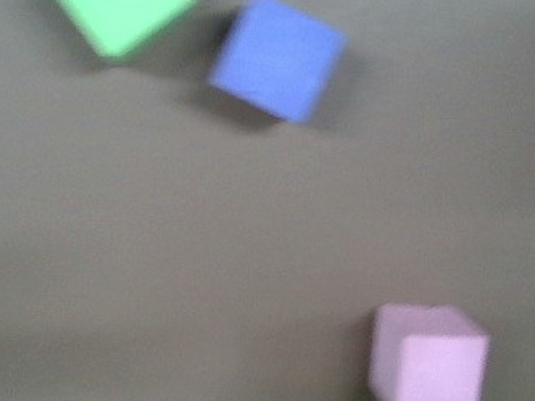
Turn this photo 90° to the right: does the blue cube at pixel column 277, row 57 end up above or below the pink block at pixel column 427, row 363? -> Above.
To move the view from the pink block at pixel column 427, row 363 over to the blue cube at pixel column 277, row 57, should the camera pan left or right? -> Left.
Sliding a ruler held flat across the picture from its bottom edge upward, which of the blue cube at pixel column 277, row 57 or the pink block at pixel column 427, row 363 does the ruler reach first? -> The pink block.
